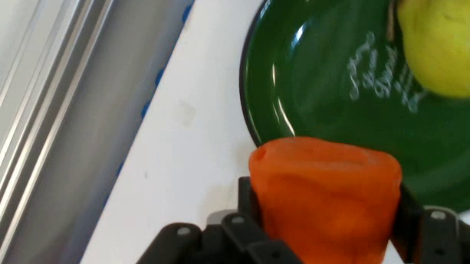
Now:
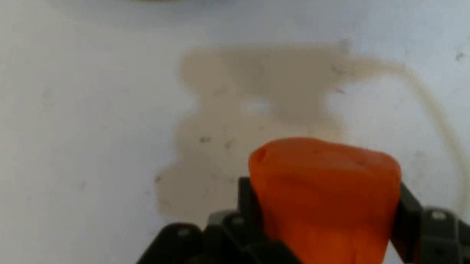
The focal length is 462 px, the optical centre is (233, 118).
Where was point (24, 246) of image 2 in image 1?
out of view
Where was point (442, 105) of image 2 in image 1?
out of view
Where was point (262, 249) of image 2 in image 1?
on the gripper
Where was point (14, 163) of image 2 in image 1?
out of view
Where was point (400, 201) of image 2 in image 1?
on the gripper
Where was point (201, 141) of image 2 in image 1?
out of view
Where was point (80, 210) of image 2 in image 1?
out of view
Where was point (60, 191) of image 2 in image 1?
out of view
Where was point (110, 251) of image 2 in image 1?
out of view
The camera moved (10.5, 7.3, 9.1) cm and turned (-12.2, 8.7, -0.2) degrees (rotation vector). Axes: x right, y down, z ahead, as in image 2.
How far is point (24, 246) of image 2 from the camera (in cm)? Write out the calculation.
Match in image 1: out of view, so can't triangulate
Depth by eye ≈ 32.5 cm
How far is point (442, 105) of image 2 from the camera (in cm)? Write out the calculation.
Match in image 1: out of view, so can't triangulate
Depth by eye ≈ 26.0 cm
